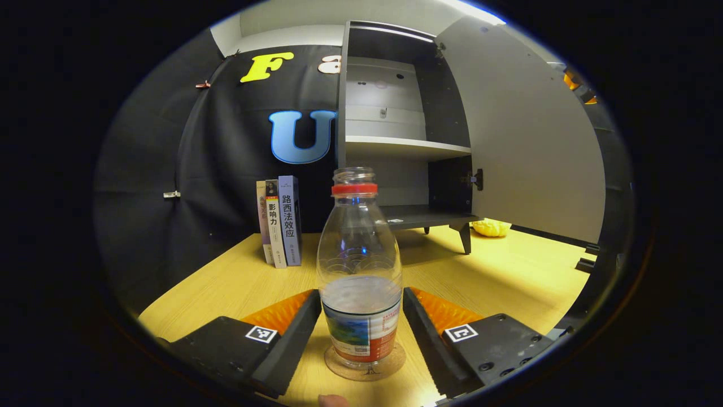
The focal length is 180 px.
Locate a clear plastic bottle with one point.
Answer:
[360,265]

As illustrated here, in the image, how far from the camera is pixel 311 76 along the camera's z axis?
27.88 inches

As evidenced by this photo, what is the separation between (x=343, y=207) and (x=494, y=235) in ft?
2.300

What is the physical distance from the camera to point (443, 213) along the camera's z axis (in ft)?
1.515

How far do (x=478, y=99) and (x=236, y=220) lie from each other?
3.506ft

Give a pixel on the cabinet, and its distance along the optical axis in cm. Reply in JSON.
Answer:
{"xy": [395, 141], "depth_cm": 36.7}

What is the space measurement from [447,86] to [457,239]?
0.639m

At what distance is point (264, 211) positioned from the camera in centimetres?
40.0

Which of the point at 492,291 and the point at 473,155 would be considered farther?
the point at 473,155

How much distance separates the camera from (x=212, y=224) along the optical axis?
678mm

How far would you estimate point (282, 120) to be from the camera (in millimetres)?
704

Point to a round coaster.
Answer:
(367, 368)

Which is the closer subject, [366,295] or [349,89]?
[366,295]

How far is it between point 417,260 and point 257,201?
45.7cm

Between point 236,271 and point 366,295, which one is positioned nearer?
point 366,295

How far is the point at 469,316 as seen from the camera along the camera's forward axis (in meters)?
0.079

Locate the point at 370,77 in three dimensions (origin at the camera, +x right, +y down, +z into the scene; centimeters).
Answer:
(4.5, -65.0, 60.9)

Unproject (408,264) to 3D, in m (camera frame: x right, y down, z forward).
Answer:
(0.128, 0.176, 0.448)

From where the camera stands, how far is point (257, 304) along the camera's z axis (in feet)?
0.821

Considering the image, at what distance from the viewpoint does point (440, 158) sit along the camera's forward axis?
52.9 centimetres
